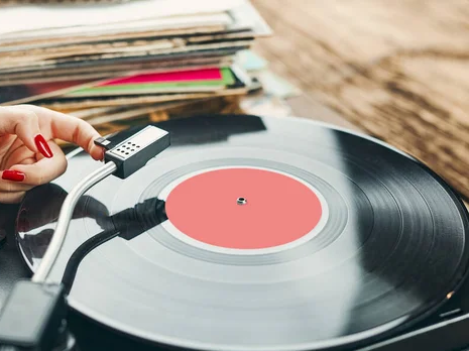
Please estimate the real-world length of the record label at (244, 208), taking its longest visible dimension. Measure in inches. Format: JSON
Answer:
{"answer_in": 3.9}
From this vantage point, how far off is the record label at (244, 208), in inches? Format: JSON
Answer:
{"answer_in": 26.3}
